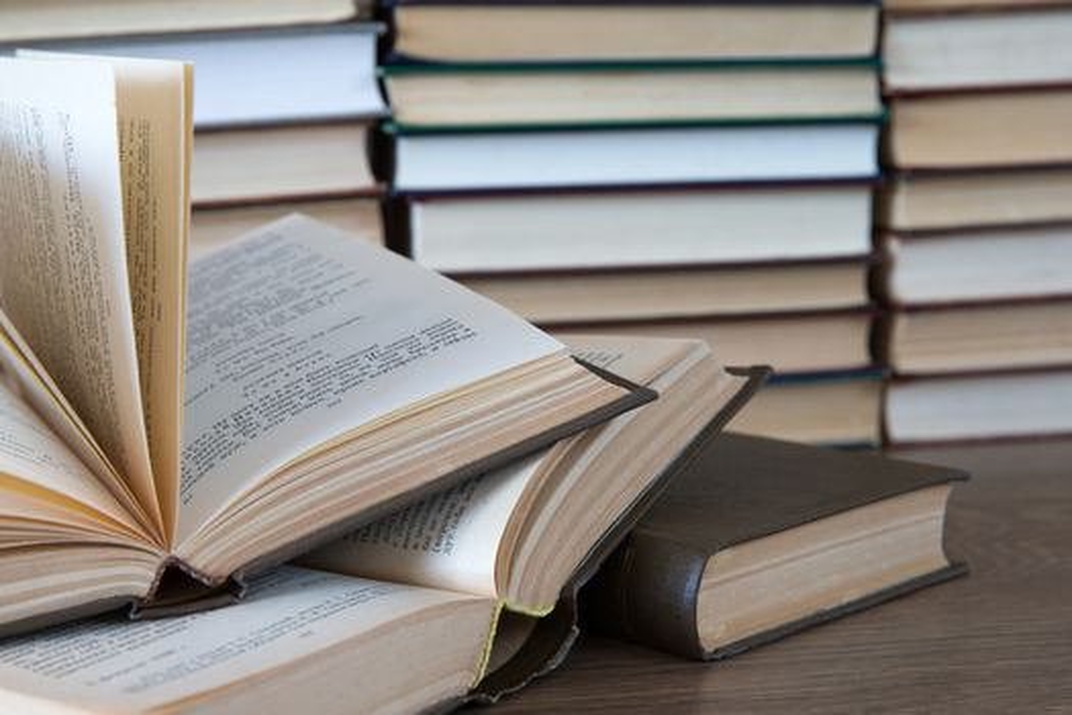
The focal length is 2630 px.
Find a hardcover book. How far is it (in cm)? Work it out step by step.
Pixel: (770, 546)
Edges: (582, 599), (962, 477)
Apparent span = √((962 - 582)² + (599 - 477)²) = 399 px
Actual span ≈ 11.7 cm
Distance = focal length × actual span / apparent span = 2630 × 11.7 / 399 = 77.1 cm
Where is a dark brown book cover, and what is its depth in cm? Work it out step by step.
Pixel: (734, 517)
Edges: (582, 607), (962, 472)
Apparent span = √((962 - 582)² + (607 - 472)²) = 403 px
Actual span ≈ 11.8 cm
Distance = focal length × actual span / apparent span = 2630 × 11.8 / 403 = 77.0 cm
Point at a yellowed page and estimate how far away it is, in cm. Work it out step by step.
Pixel: (156, 250)
Edges: (152, 62), (168, 536)
Apparent span = √((168 - 152)² + (536 - 62)²) = 474 px
Actual span ≈ 12.5 cm
Distance = focal length × actual span / apparent span = 2630 × 12.5 / 474 = 69.4 cm
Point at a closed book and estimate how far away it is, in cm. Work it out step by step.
Pixel: (636, 156)
Edges: (395, 164), (872, 152)
Apparent span = √((872 - 395)² + (164 - 152)²) = 477 px
Actual span ≈ 21.2 cm
Distance = focal length × actual span / apparent span = 2630 × 21.2 / 477 = 116.9 cm
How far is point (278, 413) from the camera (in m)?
0.730
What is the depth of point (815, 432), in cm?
122.7
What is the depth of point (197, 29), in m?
1.106
